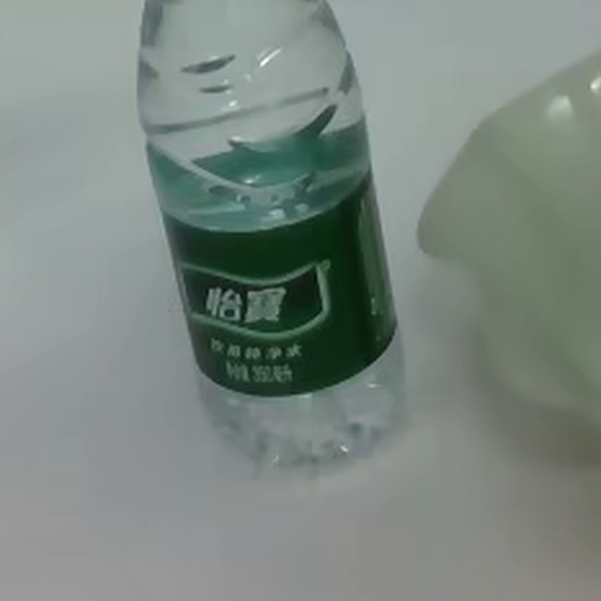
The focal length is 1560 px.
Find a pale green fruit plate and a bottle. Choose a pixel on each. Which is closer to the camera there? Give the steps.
Pale green fruit plate: at (586, 194), depth ≈ 49.1 cm
Bottle: at (246, 91), depth ≈ 39.4 cm
Compare the depths: 39.4 < 49.1
Answer: bottle
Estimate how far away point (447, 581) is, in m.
0.39
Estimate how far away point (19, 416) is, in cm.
48.6
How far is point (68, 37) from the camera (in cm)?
75.3
